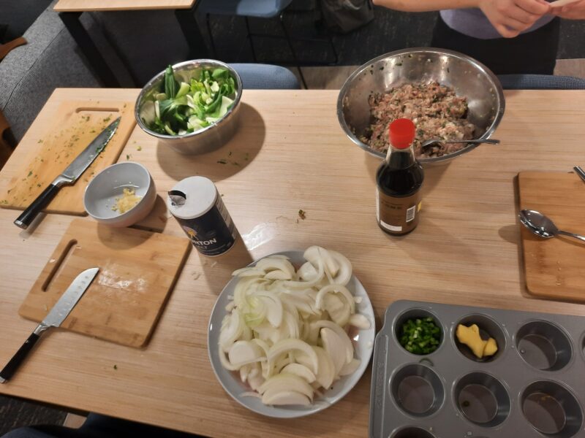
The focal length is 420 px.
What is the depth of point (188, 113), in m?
0.86
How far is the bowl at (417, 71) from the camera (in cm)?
79.3
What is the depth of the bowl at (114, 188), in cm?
84.8
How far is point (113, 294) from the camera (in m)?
0.78
